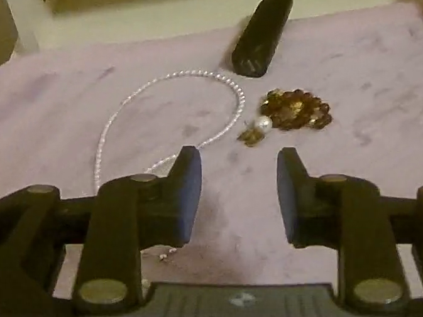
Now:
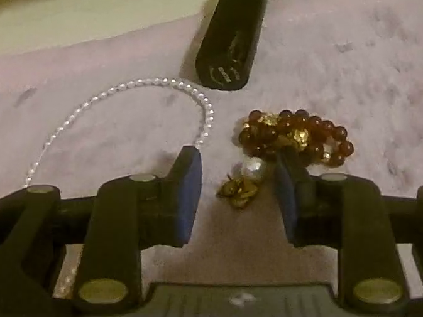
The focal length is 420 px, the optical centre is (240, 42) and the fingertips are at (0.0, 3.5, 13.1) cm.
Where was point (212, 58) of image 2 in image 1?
[243, 55]
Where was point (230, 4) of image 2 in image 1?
[258, 21]
